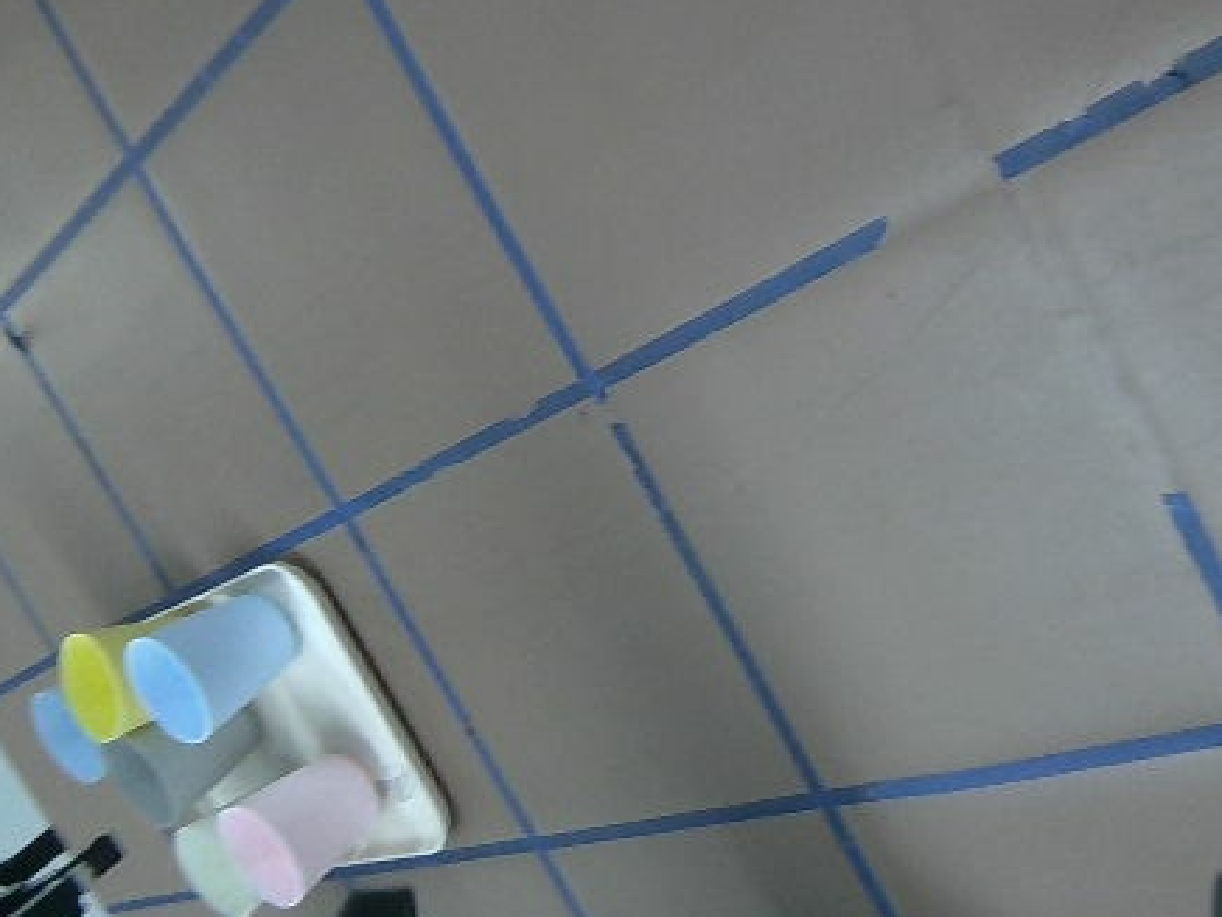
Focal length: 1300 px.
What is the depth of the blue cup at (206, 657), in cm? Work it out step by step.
Physical size ≈ 9.9 cm
Edges: (147, 708), (271, 603)
Size in the image = √((271 − 147)² + (708 − 603)²) = 162 px
Distance = focal length × physical size ÷ size in the image = 1300 × 9.9 ÷ 162 = 79.4 cm
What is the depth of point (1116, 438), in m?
0.492
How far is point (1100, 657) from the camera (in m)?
0.535
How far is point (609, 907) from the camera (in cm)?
79.9
